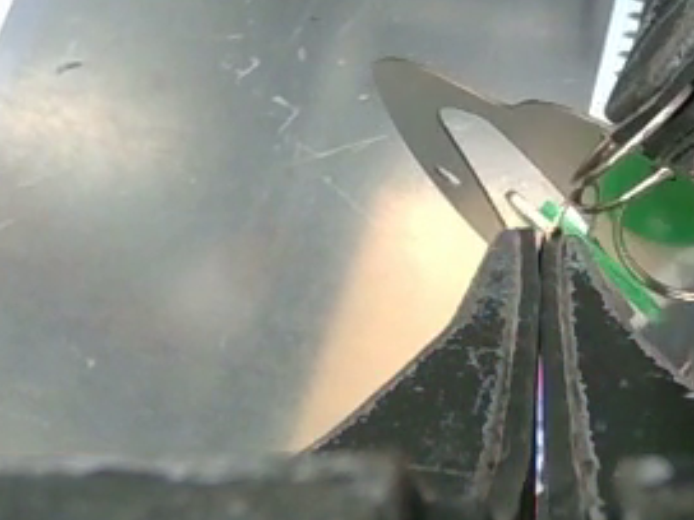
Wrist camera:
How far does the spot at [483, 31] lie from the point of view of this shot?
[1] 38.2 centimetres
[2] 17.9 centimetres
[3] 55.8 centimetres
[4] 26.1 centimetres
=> 3
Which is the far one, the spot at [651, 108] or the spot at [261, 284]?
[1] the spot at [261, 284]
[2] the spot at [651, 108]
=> 1
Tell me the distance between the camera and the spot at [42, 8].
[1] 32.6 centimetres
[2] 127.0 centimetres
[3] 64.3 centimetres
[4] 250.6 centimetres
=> 3
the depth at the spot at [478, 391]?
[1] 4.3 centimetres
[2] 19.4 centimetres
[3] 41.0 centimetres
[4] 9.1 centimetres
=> 4
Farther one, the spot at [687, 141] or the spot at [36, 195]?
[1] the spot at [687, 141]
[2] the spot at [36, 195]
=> 2
